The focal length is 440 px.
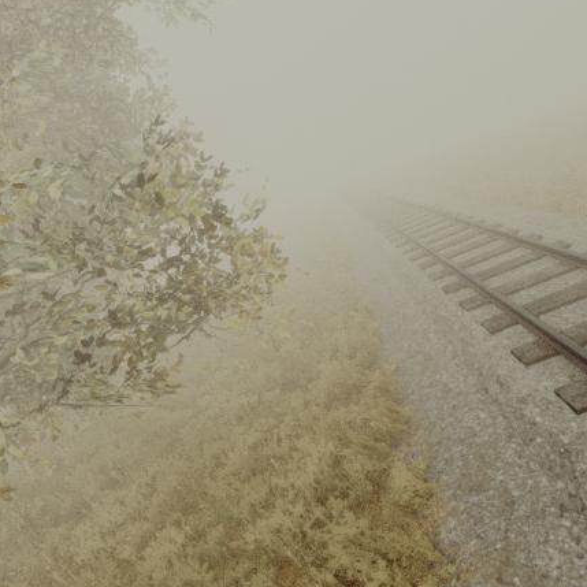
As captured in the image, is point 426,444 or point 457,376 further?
point 457,376

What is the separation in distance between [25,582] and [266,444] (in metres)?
3.26

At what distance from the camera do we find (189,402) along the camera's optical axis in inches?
387

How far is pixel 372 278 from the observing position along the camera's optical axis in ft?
38.9

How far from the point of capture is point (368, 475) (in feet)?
16.8

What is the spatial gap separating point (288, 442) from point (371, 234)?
12.3 m

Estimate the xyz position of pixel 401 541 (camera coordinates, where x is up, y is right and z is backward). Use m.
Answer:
(-2.16, 0.96, -3.73)

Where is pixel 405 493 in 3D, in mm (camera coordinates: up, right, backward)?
(-1943, 1106, -4160)

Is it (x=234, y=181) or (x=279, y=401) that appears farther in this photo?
(x=234, y=181)

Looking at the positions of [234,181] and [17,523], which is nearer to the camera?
[17,523]

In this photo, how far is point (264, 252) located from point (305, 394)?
2.63 meters

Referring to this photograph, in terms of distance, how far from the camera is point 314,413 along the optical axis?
665cm

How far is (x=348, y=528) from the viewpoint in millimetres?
4182

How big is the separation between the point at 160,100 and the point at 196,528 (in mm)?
9671

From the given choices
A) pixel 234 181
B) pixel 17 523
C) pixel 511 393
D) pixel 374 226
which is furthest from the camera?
pixel 234 181

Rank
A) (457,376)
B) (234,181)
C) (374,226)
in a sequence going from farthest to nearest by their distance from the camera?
(234,181) > (374,226) > (457,376)

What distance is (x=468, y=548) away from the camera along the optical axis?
11.4ft

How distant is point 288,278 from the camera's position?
55.9ft

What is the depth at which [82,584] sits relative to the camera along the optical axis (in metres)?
5.66

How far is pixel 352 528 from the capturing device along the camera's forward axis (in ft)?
15.0
